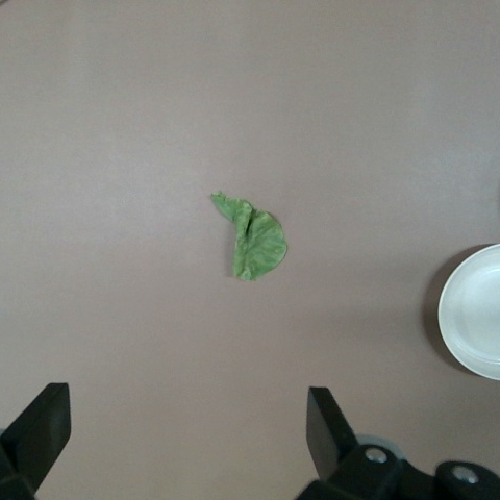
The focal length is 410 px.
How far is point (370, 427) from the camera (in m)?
0.619
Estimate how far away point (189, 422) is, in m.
0.652
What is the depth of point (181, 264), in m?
0.632
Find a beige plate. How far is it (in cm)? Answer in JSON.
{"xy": [498, 310], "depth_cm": 57.4}
